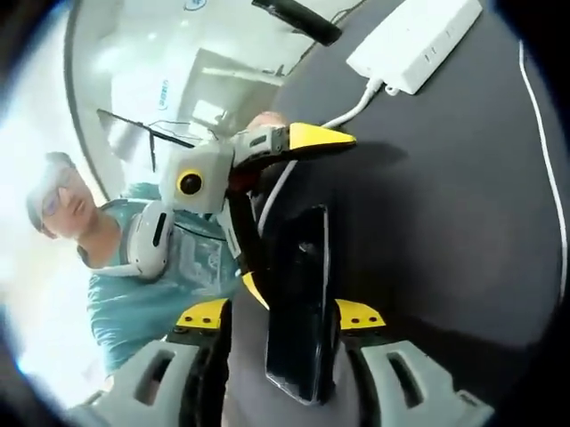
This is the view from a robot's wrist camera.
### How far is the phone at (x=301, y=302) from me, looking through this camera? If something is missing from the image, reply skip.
5.5 inches

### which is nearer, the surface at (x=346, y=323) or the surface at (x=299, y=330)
the surface at (x=346, y=323)

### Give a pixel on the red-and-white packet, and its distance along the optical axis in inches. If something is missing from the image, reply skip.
skip

